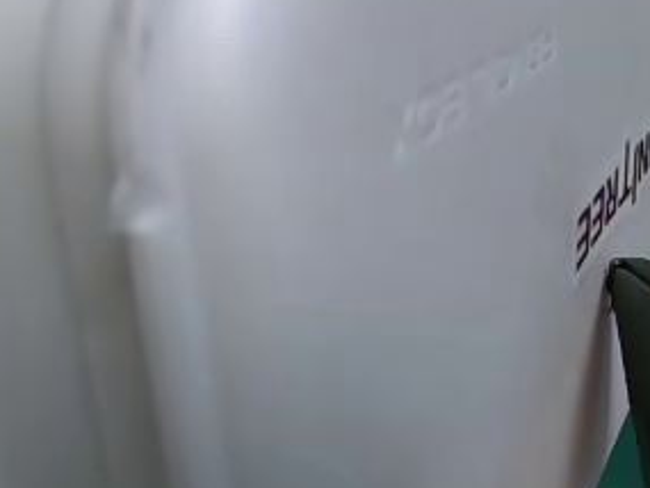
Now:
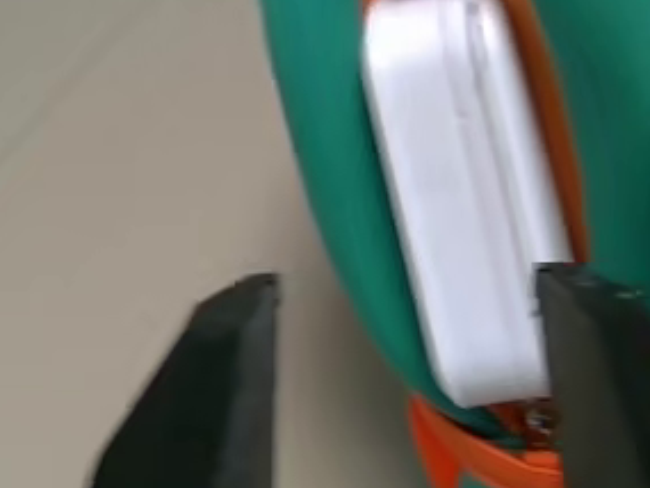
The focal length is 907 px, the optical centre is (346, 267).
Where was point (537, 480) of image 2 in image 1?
out of view
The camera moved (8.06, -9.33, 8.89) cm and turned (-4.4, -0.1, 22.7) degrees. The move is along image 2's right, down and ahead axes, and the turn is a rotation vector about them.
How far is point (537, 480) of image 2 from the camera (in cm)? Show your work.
Same point in image 1: out of view, so can't triangulate
Depth ~ 21.0 cm
